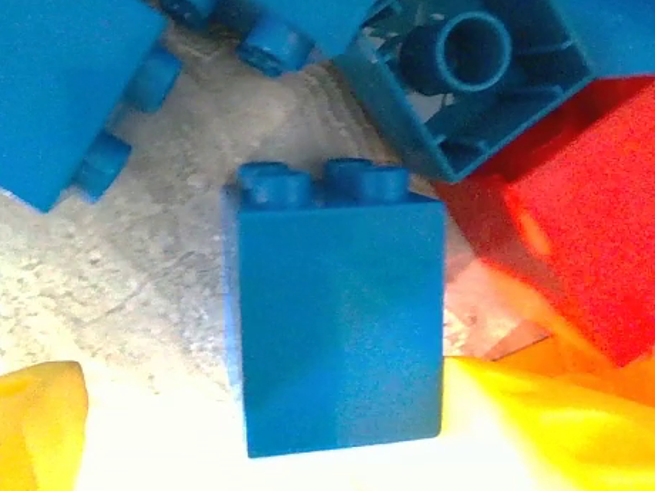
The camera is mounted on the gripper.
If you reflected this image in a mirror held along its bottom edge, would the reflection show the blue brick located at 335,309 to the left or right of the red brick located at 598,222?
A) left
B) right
A) left
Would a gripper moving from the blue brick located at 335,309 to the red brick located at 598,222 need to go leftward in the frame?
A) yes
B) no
B) no
